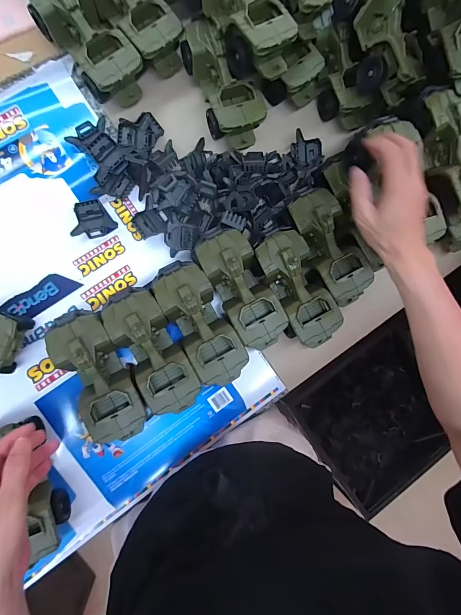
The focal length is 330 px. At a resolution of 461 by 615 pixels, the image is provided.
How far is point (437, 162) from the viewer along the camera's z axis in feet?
1.587

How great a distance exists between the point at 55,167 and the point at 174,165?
186 mm

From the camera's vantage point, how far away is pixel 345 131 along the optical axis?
0.564 meters

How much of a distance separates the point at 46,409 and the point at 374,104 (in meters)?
0.701

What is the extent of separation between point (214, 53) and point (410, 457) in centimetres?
118.2

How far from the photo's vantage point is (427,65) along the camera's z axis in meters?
0.477

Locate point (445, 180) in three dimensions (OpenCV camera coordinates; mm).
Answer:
(306, -180, 464)

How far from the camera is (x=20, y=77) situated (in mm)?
499

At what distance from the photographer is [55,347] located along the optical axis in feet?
1.425

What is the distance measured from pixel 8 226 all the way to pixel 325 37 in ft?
1.891

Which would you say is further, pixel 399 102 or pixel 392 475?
pixel 392 475

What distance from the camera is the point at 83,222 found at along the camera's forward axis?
1.637ft

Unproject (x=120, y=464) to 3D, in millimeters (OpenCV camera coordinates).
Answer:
(-170, 243, 506)

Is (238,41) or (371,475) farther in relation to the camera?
(371,475)

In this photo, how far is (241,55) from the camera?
45.7cm

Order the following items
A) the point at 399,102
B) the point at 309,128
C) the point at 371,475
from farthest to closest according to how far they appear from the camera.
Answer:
1. the point at 371,475
2. the point at 309,128
3. the point at 399,102

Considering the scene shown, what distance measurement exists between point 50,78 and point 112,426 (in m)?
0.530

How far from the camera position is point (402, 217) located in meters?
0.345

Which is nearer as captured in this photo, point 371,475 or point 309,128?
point 309,128

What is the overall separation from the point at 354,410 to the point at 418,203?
2.868ft

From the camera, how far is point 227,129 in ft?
1.591

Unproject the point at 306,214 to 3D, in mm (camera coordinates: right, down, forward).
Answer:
(115, -140, 492)

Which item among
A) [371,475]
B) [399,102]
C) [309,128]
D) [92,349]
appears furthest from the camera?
[371,475]
